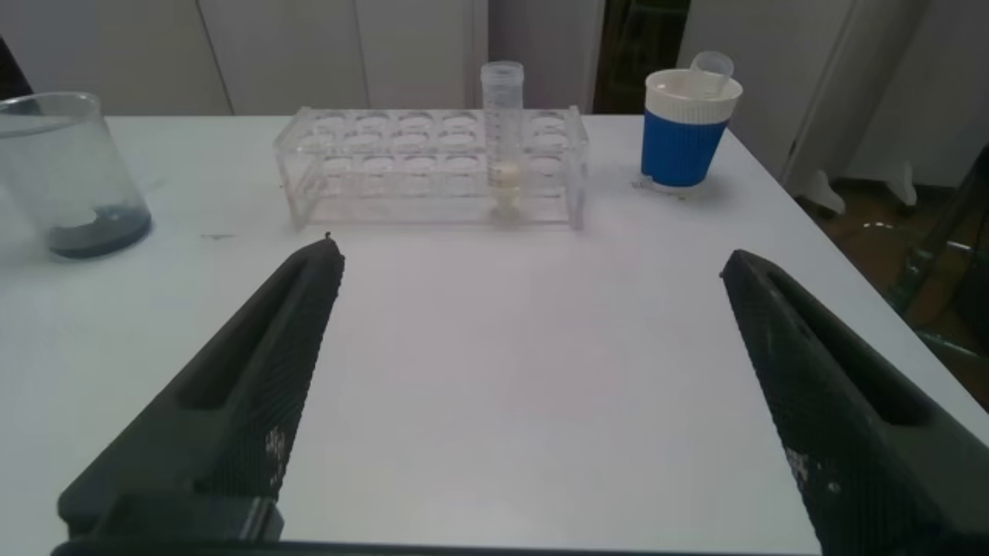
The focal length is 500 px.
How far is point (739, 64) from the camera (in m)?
1.43
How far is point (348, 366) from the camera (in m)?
0.30
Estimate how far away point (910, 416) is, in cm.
7.8
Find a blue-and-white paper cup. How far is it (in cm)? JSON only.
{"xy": [688, 116], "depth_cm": 40.5}
